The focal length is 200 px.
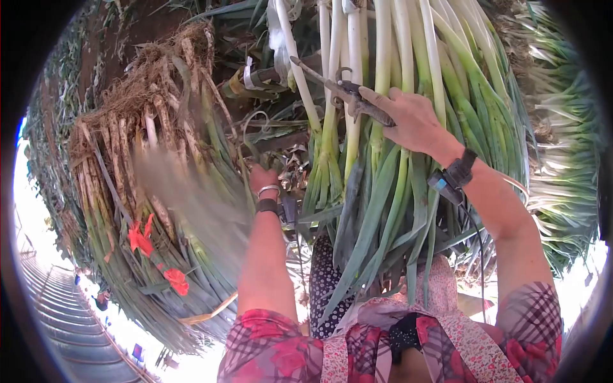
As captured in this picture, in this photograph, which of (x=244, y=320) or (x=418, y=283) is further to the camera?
(x=418, y=283)

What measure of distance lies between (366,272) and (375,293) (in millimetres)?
195

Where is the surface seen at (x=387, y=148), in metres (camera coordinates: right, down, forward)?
(0.140, -0.092, 0.348)

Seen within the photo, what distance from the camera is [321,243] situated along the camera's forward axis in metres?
0.709

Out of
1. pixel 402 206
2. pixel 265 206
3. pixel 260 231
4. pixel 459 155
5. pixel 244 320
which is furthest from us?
pixel 265 206

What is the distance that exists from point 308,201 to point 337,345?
1.237ft

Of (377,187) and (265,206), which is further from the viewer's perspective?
(265,206)

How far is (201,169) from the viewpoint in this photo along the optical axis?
416mm

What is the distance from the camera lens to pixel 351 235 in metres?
0.522

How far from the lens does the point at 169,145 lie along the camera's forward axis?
339mm

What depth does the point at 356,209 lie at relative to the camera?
0.473 meters

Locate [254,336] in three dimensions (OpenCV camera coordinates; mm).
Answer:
(-64, 152, 168)

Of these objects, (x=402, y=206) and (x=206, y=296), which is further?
(x=206, y=296)

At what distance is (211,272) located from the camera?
0.473 meters

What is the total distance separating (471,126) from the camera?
258mm

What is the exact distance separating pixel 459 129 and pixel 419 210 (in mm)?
182

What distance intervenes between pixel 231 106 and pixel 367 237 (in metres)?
0.720

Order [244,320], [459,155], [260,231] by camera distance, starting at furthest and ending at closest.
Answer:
[260,231], [459,155], [244,320]

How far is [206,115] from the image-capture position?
39.7cm

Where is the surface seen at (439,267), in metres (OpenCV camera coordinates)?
(0.345, 0.191, 0.433)

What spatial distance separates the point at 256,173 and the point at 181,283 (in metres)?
0.321

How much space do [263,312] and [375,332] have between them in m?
0.186

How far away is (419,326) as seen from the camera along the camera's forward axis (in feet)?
0.670
